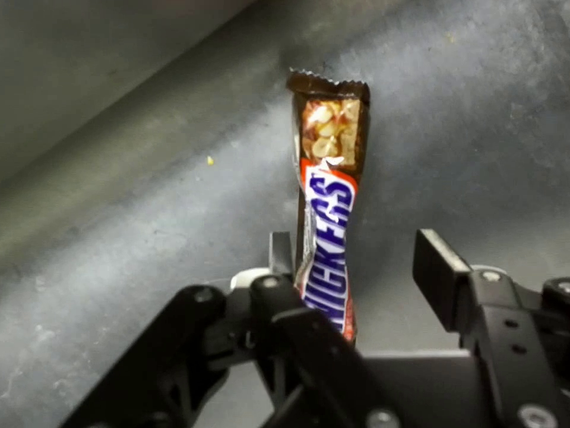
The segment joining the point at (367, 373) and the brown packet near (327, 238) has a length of 9.7 cm.
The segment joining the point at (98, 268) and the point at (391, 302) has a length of 14.4 cm.
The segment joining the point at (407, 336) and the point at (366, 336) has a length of 2.0 cm.
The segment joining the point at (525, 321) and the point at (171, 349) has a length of 7.8 cm.
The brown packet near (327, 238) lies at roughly 17.6 cm from the camera.
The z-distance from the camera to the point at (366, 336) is 21.7 cm.
